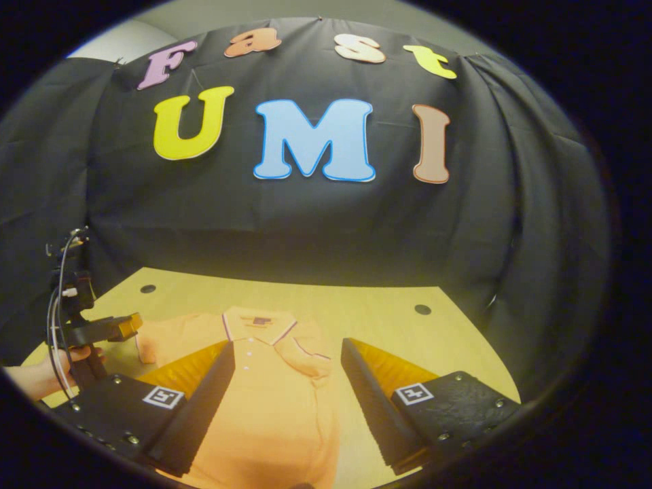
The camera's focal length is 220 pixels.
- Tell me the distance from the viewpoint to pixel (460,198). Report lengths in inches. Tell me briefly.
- The range from the camera to pixel (460,198) is 24.6 inches.
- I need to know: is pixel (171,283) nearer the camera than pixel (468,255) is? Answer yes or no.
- yes
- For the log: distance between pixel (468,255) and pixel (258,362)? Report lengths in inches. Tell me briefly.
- The 3D distance between pixel (468,255) and pixel (258,362) comes to 30.4 inches.
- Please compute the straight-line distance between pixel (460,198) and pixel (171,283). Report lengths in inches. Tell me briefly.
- Between pixel (460,198) and pixel (171,283), the distance is 39.1 inches.
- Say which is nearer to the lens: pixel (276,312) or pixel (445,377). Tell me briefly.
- Of pixel (276,312) and pixel (445,377), the one in front from the camera's view is pixel (445,377).
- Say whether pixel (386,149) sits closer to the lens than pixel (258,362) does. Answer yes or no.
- no
